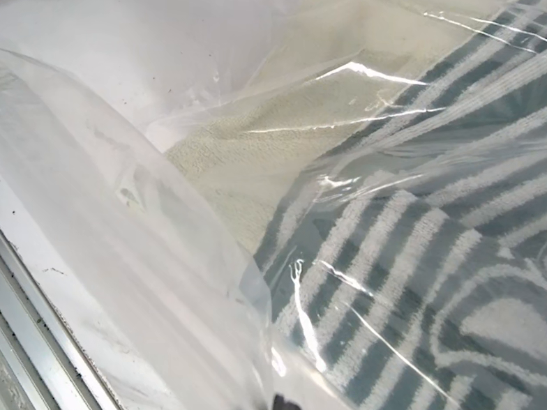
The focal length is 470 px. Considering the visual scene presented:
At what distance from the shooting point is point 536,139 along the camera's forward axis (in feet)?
1.067

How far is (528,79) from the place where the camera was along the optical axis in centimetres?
33.8

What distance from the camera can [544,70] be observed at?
33.8cm

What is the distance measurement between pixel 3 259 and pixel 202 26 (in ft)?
0.927

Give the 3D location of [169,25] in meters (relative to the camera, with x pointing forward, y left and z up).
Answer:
(0.459, 0.106, 0.170)

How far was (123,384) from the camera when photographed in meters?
0.392

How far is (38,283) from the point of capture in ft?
1.407

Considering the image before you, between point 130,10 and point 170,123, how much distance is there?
14.0 cm

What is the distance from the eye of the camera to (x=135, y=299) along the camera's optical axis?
0.387ft

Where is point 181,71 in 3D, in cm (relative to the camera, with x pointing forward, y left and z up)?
(44.3, 9.1, 12.2)

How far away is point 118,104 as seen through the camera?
451mm

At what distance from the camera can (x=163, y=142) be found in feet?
1.396
